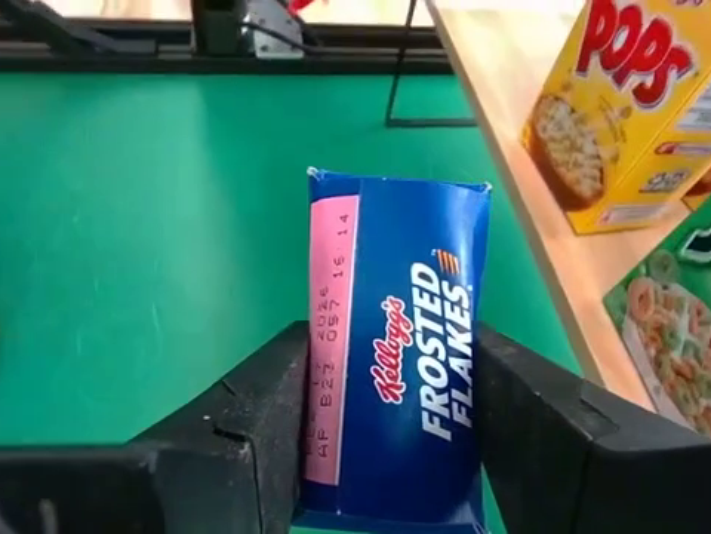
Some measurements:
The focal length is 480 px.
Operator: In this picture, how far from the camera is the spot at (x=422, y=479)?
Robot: Roughly 87 millimeters
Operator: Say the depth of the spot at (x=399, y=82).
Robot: Roughly 533 millimeters
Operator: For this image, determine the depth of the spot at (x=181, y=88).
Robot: Roughly 485 millimeters
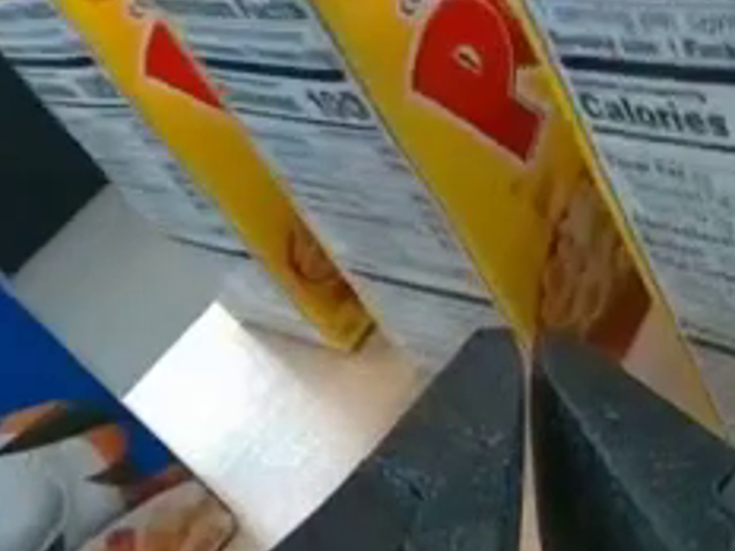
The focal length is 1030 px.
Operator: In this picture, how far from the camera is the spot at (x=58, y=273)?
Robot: Roughly 2311 millimeters
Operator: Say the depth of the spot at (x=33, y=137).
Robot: Roughly 2341 millimeters
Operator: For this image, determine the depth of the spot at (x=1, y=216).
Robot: Roughly 2343 millimeters
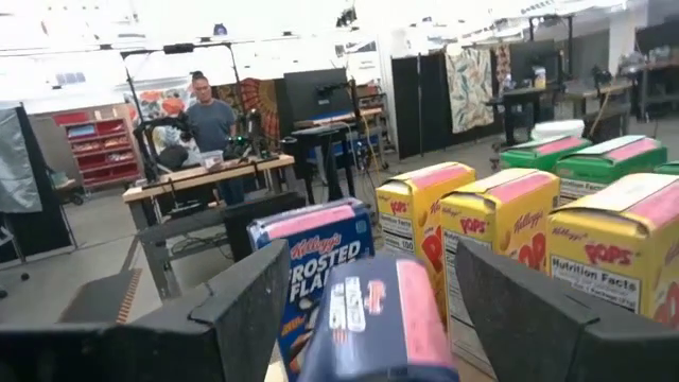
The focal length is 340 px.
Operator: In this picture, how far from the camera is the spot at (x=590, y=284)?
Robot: Roughly 153 millimeters
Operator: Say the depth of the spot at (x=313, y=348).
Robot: Roughly 98 millimeters
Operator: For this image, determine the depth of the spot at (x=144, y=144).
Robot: Roughly 2825 millimeters
